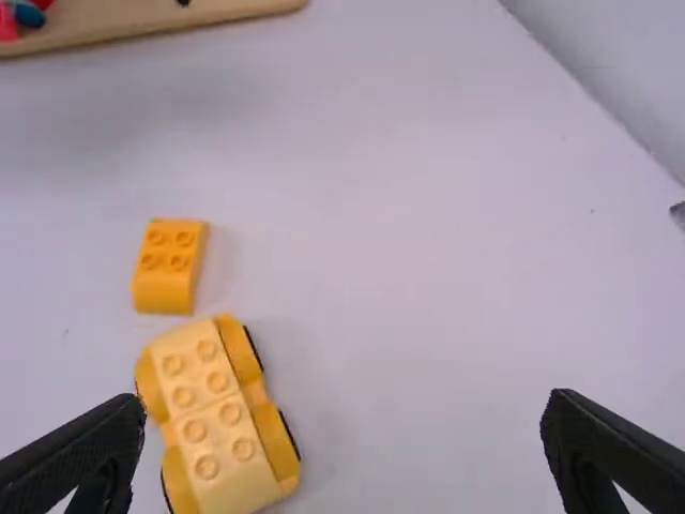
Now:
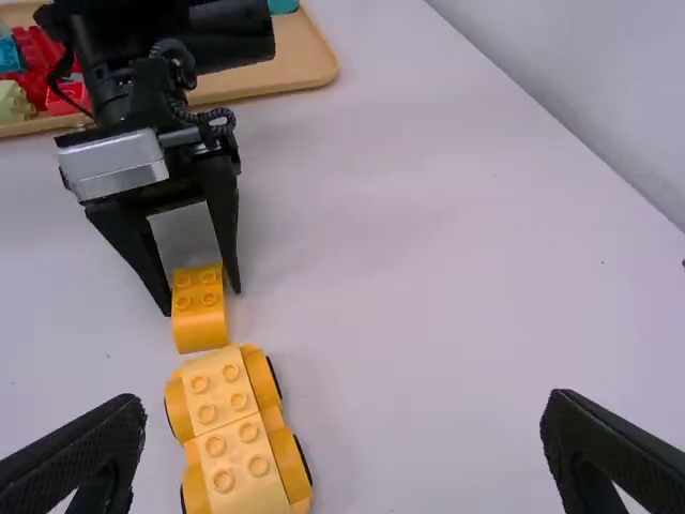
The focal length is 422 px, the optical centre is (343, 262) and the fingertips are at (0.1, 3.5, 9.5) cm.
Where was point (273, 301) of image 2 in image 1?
[243, 258]
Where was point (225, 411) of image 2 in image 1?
[202, 393]
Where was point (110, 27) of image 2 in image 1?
out of view
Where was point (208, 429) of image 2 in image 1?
[185, 413]
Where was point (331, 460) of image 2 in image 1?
[317, 431]
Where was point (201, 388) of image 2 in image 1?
[175, 368]
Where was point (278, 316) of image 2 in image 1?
[253, 278]
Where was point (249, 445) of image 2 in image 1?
[232, 428]
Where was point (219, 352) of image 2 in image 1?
[191, 325]
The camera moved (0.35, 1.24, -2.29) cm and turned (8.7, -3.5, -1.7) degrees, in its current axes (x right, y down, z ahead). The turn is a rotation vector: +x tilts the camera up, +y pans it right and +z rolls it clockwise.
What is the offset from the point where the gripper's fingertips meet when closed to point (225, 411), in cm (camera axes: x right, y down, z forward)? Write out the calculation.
Match in image 1: (202, 393)
Lens distortion: small
Corrected for the turn = (202, 393) rotated by (-8.7, 3.5, 1.7) degrees = (218, 460)
Disparity in y = 460 - 411 = 49 px
Pixels from centre = 460 - 262 = 198 px
Depth = (focal length * move down - pixels from centre * move ahead) / disparity = (422 * 1.24 - 198 * (-2.29)) / 49 = (523.28 - (-453.42)) / 49 = 976.7 / 49 = 19.9 cm
Right of the camera = (x - centre x) * depth / focal length = (225 - 343) * 19.9 / 422 = -5.6 cm
Down from the camera = (y - centre y) * depth / focal length = (411 - 262) * 19.9 / 422 = 7.0 cm
Offset = (right, down, depth) - fingertips = (-5.6, 7.0, 19.9) - (0.1, 3.5, 9.5) = (-5.7, 3.5, 10.4) cm
Between the fingers? no
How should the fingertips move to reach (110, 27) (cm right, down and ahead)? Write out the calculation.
Match in image 1: out of view, so can't triangulate
Depth by eye ≈ 23.7 cm
Right of the camera ≈ -13.3 cm
Down from the camera ≈ -13.4 cm
Offset = (right, down, depth) - fingertips = (-13.3, -13.4, 23.7) - (0.1, 3.5, 9.5) = (-13.4, -16.9, 14.2) cm
Between the fingers? no
